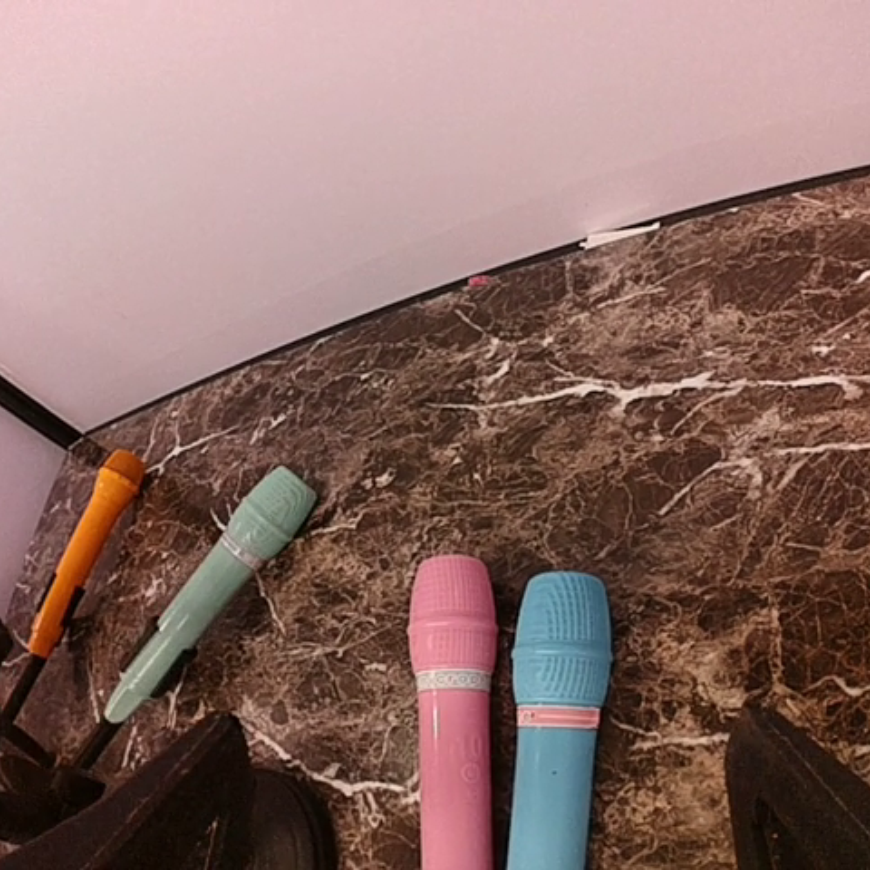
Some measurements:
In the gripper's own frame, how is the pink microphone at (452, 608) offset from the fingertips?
Left 0.018m, down 0.111m, forward 0.164m.
